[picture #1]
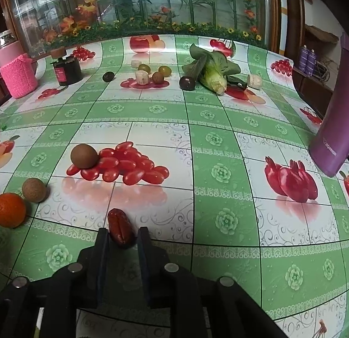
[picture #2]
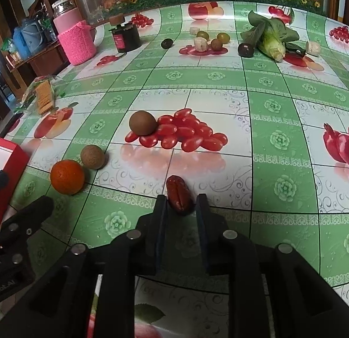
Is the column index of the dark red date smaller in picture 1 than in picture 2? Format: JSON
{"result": "yes"}
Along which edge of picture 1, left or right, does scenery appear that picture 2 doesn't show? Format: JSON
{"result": "right"}
